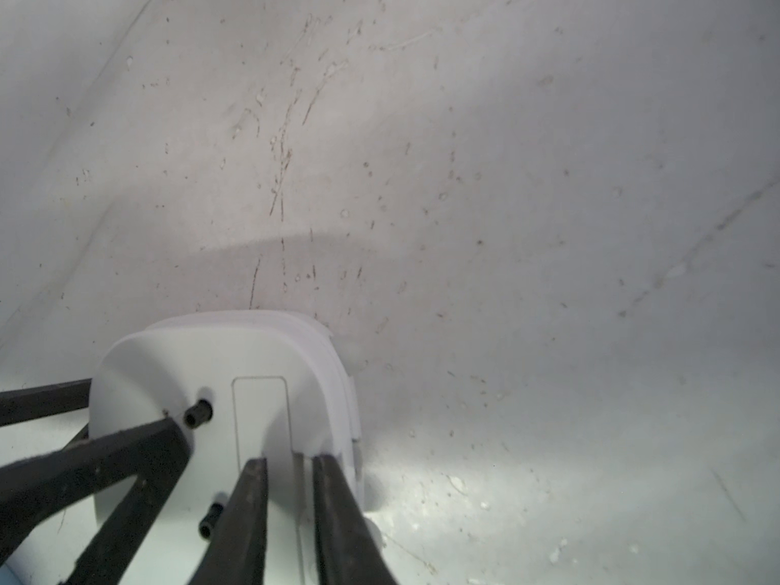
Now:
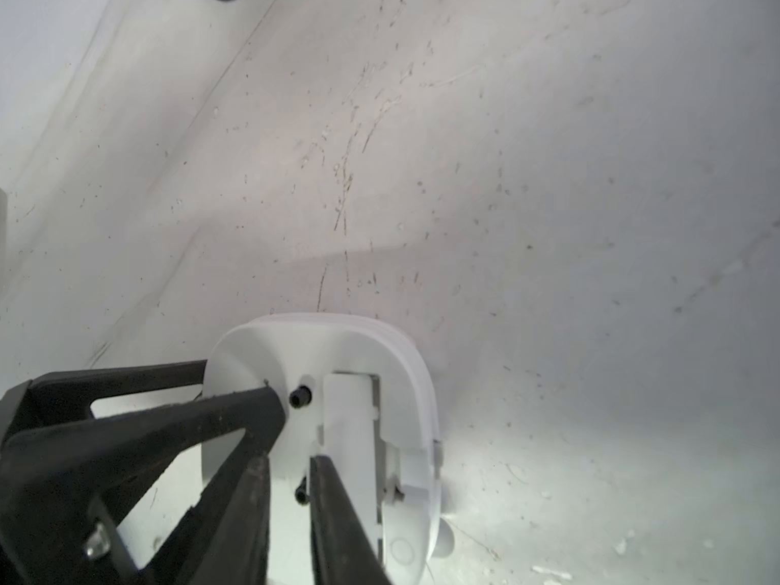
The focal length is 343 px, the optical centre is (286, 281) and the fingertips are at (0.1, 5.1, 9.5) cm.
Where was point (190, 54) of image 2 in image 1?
out of view
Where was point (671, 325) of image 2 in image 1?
[616, 330]
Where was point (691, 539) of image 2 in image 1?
[619, 546]
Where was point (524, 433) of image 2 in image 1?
[466, 443]
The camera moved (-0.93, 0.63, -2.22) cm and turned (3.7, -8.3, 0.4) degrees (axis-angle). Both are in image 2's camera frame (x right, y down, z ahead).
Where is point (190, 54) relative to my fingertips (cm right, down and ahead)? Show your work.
Match in image 1: out of view, so can't triangulate
Depth by eye: about 21.0 cm
Right of the camera: about -5.8 cm
Down from the camera: about -12.9 cm
From the fingertips = (right, down, depth) - fingertips = (-5.8, -12.9, 21.0) - (0.1, 5.1, 9.5) = (-5.9, -18.0, 11.5) cm
Between the fingers? no
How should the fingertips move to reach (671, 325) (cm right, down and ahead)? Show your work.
Match in image 1: (616, 330)
Lens distortion: small
With the camera's turn undone = (616, 330) rotated by (-3.7, 8.3, -0.4) degrees = (734, 361)
Disparity in x = 734 - 671 = 63 px
Pixels from centre = 734 - 286 = 448 px
Depth = (focal length * move right - pixels from centre * move ahead) / disparity = (343 * (-0.93) - 448 * (-2.22)) / 63 = (-318.99 - (-994.56)) / 63 = 675.57 / 63 = 10.7 cm
Right of the camera = (x - centre x) * depth / focal length = (671 - 286) * 10.7 / 343 = 12.0 cm
Down from the camera = (y - centre y) * depth / focal length = (325 - 281) * 10.7 / 343 = 1.4 cm
From the fingertips = (right, down, depth) - fingertips = (12.0, 1.4, 10.7) - (0.1, 5.1, 9.5) = (11.9, -3.7, 1.2) cm
Between the fingers? no
